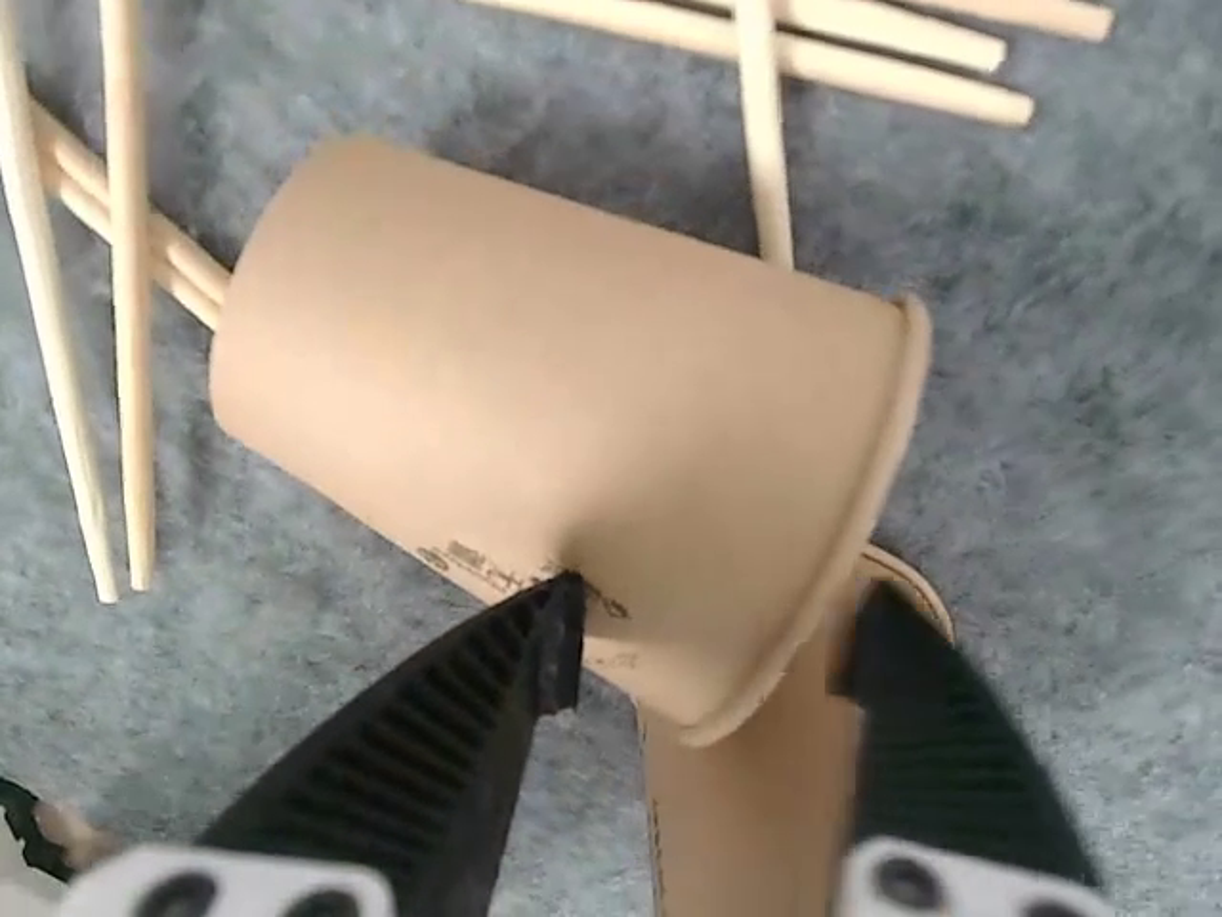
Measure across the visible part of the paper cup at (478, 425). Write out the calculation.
Physical size ≈ 9.7 cm
Endpoints: (213, 348), (867, 539)
Apparent size = √((867 - 213)² + (539 - 348)²) = 681 px
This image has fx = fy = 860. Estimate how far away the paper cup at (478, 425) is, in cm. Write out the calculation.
Distance = focal length · physical size / apparent size = 860 · 9.7 / 681 = 12.2 cm
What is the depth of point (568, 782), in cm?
22.0
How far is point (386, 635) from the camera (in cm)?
20.1
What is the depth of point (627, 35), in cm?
13.7
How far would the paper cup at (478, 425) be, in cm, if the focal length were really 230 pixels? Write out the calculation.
Distance = focal length · physical size / apparent size = 230 · 9.7 / 681 = 3.3 cm
